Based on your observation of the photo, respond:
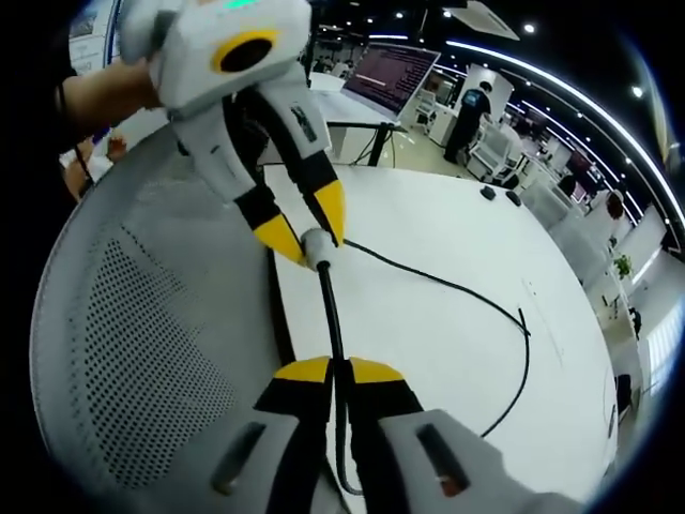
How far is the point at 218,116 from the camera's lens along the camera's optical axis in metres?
0.089

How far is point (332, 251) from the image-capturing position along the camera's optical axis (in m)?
0.140

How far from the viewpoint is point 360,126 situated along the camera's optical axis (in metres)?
0.452

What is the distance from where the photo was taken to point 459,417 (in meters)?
0.228

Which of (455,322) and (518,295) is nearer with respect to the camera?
(455,322)

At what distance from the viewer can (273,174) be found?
0.477 m

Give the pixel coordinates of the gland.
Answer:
(318, 250)

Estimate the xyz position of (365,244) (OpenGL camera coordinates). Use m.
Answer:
(0.040, 0.026, -0.394)

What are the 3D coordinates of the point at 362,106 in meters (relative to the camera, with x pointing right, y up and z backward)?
(0.056, 0.438, -0.538)

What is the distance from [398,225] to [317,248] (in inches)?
13.58

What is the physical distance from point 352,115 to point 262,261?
40.3 centimetres

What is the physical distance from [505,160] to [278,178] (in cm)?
256.1

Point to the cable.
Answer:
[440, 281]

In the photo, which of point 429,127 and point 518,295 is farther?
point 429,127

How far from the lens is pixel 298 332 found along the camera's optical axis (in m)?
0.270

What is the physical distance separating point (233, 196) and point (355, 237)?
302mm

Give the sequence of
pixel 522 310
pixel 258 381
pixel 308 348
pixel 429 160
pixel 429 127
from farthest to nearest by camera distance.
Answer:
1. pixel 429 127
2. pixel 429 160
3. pixel 522 310
4. pixel 308 348
5. pixel 258 381

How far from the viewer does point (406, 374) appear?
0.859 ft

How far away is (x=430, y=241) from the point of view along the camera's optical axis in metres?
0.445
